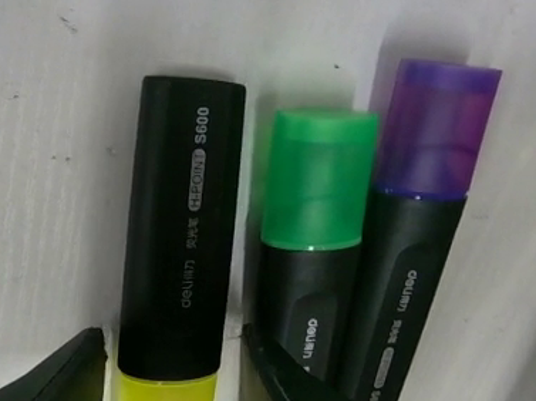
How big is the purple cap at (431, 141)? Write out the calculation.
Real span ≈ 3.1 cm
Opposite edges: (418, 196), (451, 64)
Span in pixels = √((451 - 418)² + (196 - 64)²) = 136 px
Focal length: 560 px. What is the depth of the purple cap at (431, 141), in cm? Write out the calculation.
Distance = focal length · real span / span in pixels = 560 · 3.1 / 136 = 12.8 cm
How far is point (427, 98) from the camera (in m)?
0.131
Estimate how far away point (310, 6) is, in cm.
12.9
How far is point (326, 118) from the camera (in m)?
0.128
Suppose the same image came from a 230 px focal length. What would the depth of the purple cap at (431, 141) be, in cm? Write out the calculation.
Distance = focal length · real span / span in pixels = 230 · 3.1 / 136 = 5.2 cm
